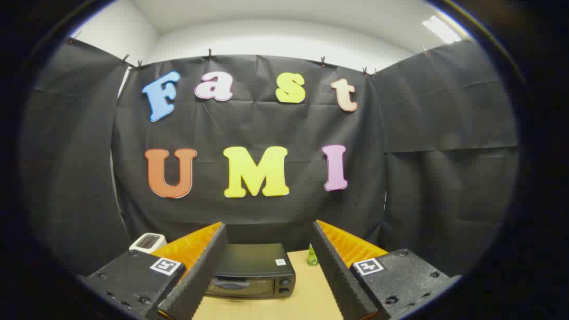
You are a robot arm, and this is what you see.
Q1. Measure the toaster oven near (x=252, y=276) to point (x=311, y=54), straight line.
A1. 147.4 cm

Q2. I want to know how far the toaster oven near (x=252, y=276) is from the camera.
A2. 37.1 cm

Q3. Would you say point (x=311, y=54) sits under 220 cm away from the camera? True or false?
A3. True

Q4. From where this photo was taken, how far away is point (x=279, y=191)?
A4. 89.3 cm

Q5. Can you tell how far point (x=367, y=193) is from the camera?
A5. 99.5 cm

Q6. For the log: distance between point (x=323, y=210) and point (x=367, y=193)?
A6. 33.8 cm

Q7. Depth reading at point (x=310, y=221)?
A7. 90.5 cm

